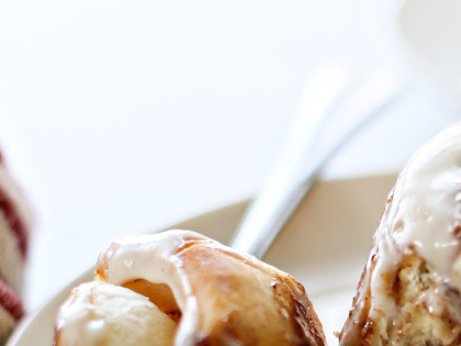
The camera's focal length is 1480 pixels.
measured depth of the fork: 0.380 metres
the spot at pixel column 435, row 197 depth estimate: 0.264 metres
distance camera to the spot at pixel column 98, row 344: 0.249 metres
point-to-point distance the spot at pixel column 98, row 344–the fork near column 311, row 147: 0.143 metres
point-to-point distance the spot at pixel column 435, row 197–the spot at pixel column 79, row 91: 0.255 metres
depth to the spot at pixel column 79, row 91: 0.486 metres
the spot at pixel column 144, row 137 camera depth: 0.452 metres
